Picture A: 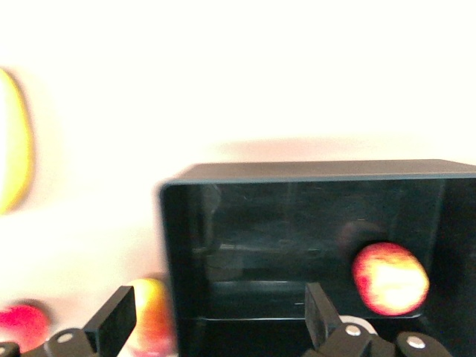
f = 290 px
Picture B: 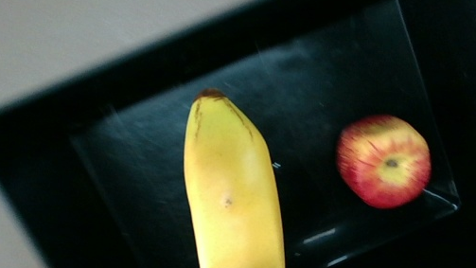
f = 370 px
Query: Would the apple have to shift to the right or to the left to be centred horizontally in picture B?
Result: left
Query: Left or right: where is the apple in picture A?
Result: right
